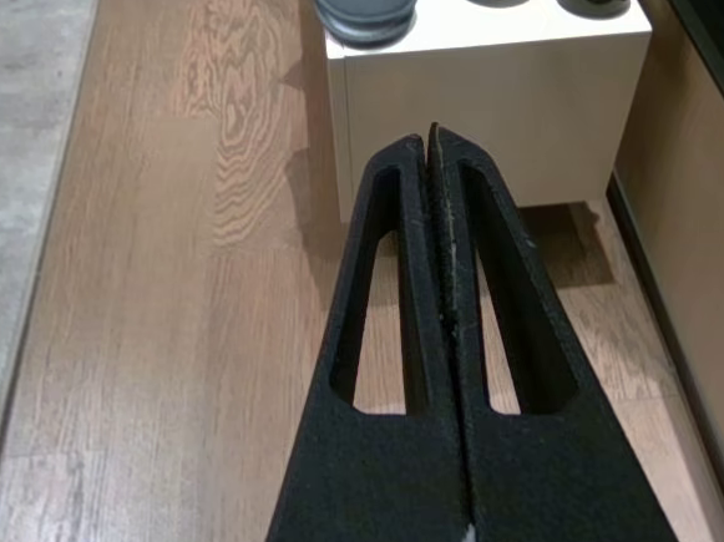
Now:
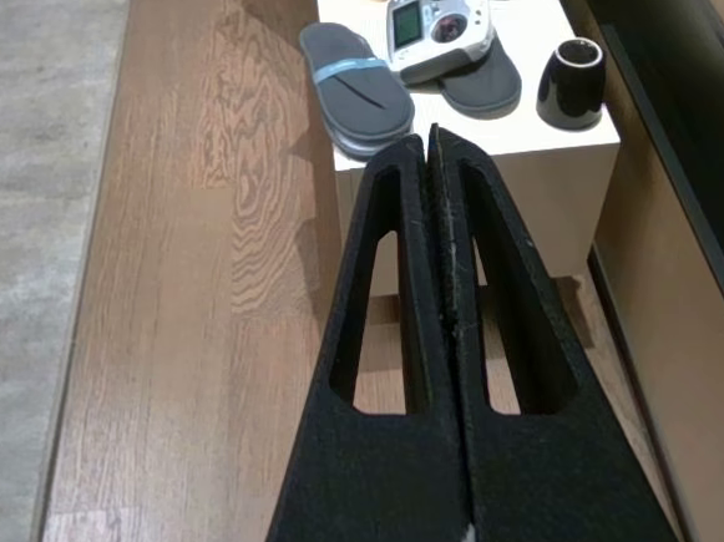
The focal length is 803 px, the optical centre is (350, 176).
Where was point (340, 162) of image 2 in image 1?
[333, 50]
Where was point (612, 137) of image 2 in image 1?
[642, 25]
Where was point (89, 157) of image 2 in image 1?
[62, 86]
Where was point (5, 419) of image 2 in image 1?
out of view
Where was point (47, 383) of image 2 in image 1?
[7, 317]
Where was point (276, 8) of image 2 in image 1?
out of view
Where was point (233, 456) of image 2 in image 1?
[212, 396]
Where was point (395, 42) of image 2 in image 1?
out of view
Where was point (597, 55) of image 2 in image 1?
out of view
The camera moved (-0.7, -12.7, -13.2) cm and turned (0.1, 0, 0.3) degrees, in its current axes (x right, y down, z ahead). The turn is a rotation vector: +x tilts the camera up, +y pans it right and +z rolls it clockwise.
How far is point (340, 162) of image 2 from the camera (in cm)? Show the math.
In image 1: (333, 50)
Lens distortion: small
Corrected for the turn = (333, 50) rotated by (-0.1, 0, -0.3) degrees = (332, 52)
Disparity in y = 52 - 162 = -110 px
Pixels from centre = 52 - 176 = -124 px
Depth = (focal length × move down - pixels from centre × move ahead) / disparity = (803 × (-12.7) - (-124) × (-13.2)) / (-110) = (-10198.1 - 1636.8) / (-110) = -11834.9 / (-110) = 107.6 cm
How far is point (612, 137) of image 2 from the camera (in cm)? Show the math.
In image 1: (642, 25)
Lens distortion: small
Corrected for the turn = (642, 25) rotated by (-0.1, 0, -0.3) degrees = (641, 25)
Disparity in y = 25 - 137 = -112 px
Pixels from centre = 25 - 176 = -151 px
Depth = (focal length × move down - pixels from centre × move ahead) / disparity = (803 × (-12.7) - (-151) × (-13.2)) / (-112) = (-10198.1 - 1993.2) / (-112) = -12191.3 / (-112) = 108.9 cm
